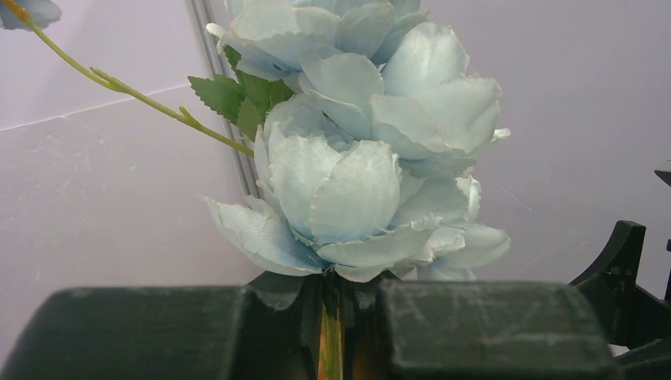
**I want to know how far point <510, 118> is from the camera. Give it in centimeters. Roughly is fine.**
51 cm

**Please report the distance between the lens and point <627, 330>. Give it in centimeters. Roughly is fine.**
27 cm

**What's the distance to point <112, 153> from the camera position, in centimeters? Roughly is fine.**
55 cm

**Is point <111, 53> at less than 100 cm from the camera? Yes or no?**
yes

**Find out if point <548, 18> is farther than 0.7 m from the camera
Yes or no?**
no

